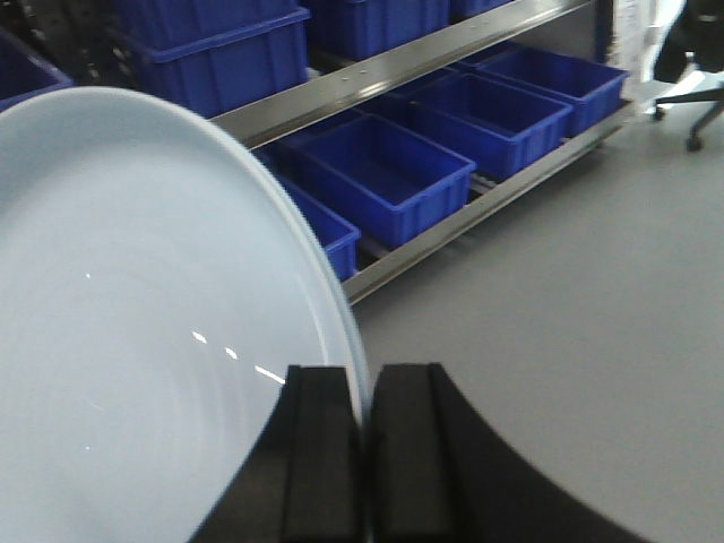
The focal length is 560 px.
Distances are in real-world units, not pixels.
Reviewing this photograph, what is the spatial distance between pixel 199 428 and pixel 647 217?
6.865 feet

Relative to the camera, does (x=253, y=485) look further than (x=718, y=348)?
No

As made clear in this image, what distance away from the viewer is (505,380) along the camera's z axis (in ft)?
4.83

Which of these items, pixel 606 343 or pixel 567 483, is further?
pixel 606 343

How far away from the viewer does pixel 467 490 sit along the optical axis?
0.251 feet

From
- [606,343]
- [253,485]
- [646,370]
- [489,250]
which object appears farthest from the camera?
[489,250]

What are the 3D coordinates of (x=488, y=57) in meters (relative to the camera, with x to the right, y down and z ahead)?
(0.536, -0.827, 2.384)

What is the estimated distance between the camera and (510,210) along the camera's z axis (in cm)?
217.7

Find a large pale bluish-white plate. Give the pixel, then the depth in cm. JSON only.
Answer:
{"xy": [137, 317], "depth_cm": 20.1}

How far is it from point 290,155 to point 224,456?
5.379 ft

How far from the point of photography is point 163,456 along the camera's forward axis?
194 mm

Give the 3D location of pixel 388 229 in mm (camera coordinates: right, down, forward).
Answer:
(77, -65, 1572)

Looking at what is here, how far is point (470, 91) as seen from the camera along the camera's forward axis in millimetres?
2206

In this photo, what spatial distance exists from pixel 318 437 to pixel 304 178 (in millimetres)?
1698

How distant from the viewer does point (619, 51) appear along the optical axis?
91.66 inches

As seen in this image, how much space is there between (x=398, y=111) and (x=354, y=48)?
2.368ft

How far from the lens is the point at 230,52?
1.10 metres

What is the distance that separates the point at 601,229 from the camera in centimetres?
197.5
